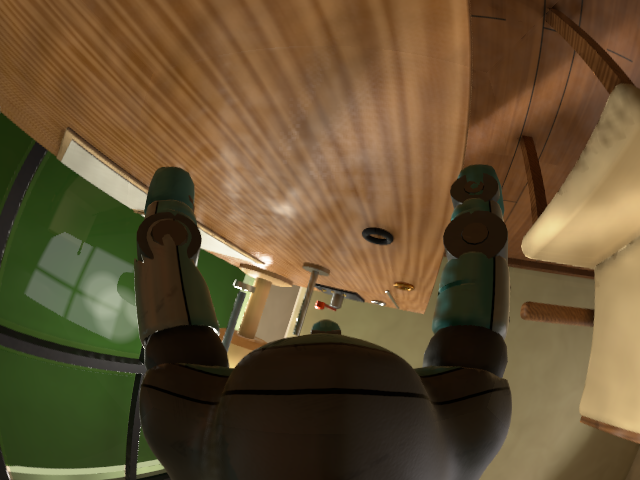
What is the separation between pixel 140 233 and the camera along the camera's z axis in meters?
0.064

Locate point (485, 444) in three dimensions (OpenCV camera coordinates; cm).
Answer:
(3.5, 4.3, 3.1)

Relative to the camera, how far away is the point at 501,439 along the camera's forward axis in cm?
3.2

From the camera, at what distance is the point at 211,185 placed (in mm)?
289

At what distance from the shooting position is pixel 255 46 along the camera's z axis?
0.320 feet

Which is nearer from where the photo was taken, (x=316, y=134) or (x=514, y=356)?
(x=316, y=134)

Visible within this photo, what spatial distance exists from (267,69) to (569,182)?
0.605m

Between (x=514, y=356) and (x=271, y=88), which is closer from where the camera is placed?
(x=271, y=88)

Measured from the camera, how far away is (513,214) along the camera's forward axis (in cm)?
120.3

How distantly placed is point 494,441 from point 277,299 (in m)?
2.155

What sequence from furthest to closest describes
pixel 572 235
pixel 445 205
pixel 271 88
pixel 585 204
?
pixel 572 235, pixel 585 204, pixel 445 205, pixel 271 88

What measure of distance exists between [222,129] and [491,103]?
0.971m

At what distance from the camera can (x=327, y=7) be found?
7.1cm

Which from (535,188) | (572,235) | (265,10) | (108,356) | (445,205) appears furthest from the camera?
(108,356)

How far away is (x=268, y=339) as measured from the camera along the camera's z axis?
203.3cm

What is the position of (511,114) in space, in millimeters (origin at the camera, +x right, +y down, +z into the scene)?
(737, -483, 664)

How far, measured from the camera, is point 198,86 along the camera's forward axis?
5.17 inches

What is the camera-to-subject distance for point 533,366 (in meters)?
1.418

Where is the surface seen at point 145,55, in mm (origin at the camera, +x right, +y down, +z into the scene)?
(-118, -124, 104)

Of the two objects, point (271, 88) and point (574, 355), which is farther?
point (574, 355)

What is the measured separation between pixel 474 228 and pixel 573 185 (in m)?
0.551

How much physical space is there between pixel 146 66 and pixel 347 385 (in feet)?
0.682

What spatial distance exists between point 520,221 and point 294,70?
1722mm
